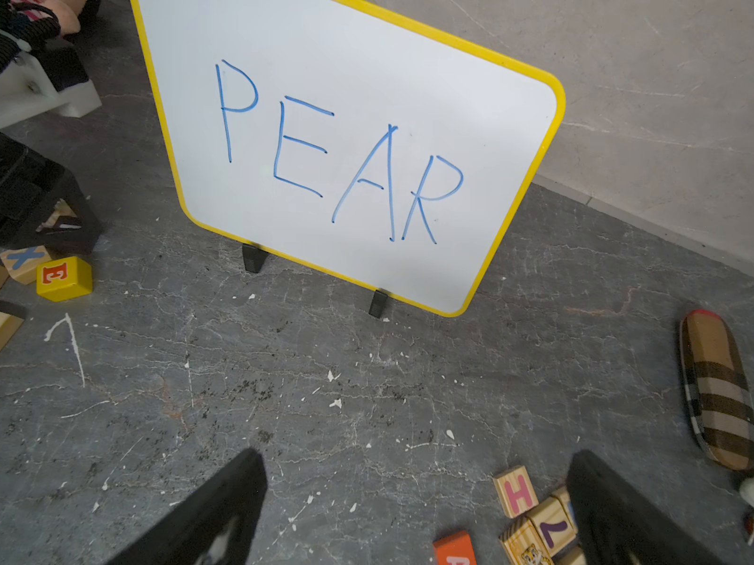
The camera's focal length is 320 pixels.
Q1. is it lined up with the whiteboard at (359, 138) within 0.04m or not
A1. No.

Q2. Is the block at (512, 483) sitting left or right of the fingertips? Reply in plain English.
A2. For alignment with the block at (512, 483), the direction of travel is right.

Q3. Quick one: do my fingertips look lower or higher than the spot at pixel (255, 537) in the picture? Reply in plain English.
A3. In the picture, the fingertips appear higher than the spot at pixel (255, 537).

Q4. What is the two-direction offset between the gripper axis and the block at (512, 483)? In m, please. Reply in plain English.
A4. Aligning the claw with the block at (512, 483) in the end effector's frame takes 0.080m to the right and 0.190m down.

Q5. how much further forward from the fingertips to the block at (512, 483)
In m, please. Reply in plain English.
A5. Along the gripper's pointing direction, the block at (512, 483) lies ahead of the fingertips by 0.117m.

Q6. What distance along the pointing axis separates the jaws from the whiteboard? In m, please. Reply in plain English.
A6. Looking down the gripper's axis, the fingertips are behind the whiteboard by 0.197m.

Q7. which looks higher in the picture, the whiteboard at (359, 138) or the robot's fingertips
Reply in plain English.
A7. The whiteboard at (359, 138) is higher in the picture.

